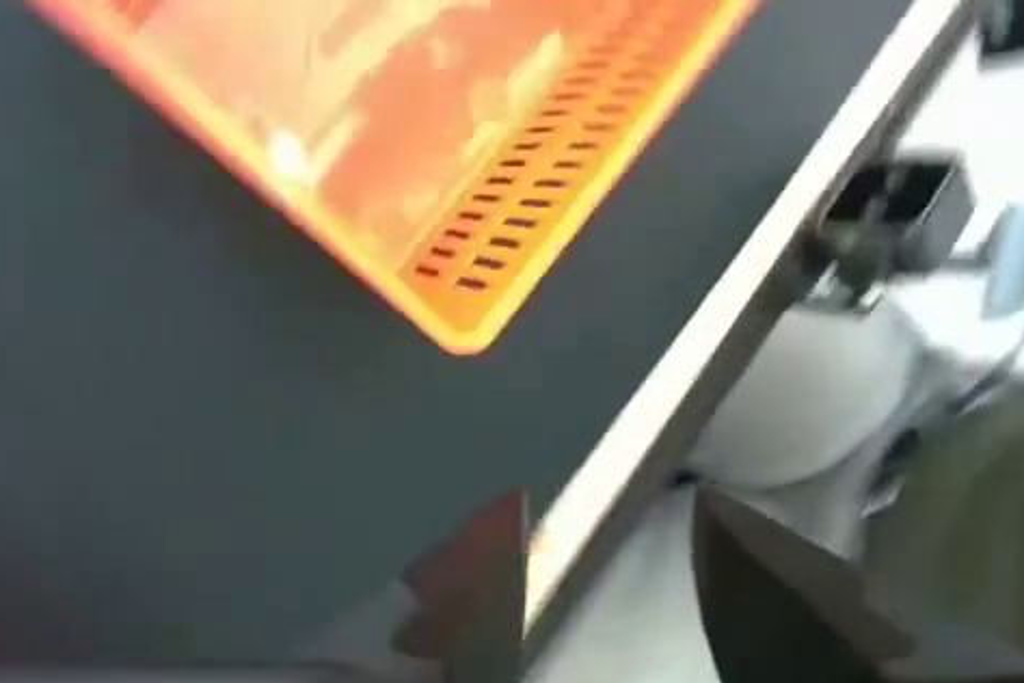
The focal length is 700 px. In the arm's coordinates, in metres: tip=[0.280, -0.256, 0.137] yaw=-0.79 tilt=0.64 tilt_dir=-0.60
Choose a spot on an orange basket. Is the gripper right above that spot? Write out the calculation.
Orange basket: pixel (439, 122)
Spot straight below the gripper: (335, 382)
Error right in the image: about 0.036 m
Error up in the image: about 0.075 m
Image right, in the arm's axes = (cos(yaw), sin(yaw)) = (cos(-0.79), sin(-0.79)) = (0.704, -0.710)
Image up, in the arm's axes = (-sin(yaw), cos(yaw)) = (0.710, 0.704)
Move = error right * image right + error up * image up = 0.036 * (0.704, -0.710) + 0.075 * (0.710, 0.704) = (0.079, 0.027) m
Goal = tip + move = (0.280, -0.256) + (0.079, 0.027) = (0.359, -0.229) m
Distance to move = sqrt(0.079^2 + 0.027^2) = 0.083 m
Lined up (within 0.02 m)? 0.083 >= 0.02, so no
